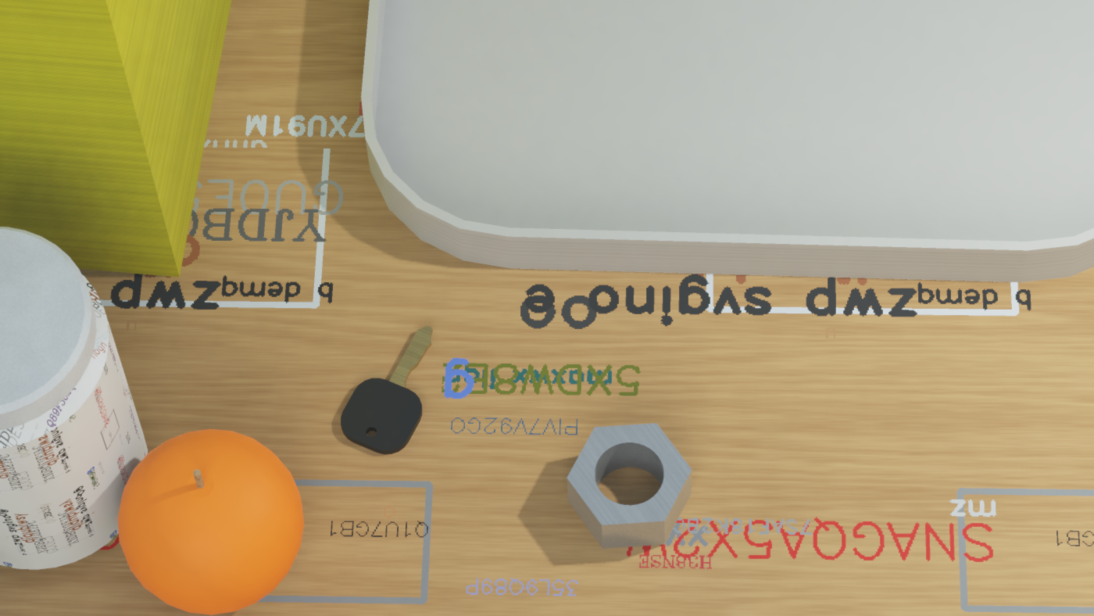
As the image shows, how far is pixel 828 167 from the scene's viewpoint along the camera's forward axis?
122.6 cm

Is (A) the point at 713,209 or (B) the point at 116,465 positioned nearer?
(B) the point at 116,465

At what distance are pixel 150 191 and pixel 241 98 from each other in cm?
10.3

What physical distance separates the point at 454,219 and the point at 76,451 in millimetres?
181

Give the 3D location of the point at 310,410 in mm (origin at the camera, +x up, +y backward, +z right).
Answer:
(-37, -1188, -87)

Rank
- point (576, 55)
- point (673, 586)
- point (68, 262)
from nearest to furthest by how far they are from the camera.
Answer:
point (68, 262) → point (673, 586) → point (576, 55)

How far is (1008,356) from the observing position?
119.0cm

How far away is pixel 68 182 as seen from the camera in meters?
1.161

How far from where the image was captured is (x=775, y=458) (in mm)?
1173

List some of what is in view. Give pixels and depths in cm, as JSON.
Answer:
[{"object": "key", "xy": [387, 404], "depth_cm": 118.4}]

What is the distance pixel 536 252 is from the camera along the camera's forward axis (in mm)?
1202

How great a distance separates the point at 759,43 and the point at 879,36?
46 millimetres

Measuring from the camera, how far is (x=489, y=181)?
4.028 ft

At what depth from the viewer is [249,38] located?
1.265 meters

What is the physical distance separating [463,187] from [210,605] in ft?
0.663

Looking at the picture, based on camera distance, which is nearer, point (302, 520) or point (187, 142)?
point (302, 520)

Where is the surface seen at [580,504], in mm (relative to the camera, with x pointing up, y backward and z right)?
(-70, -1151, 12)

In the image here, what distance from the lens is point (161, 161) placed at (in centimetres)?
116.3
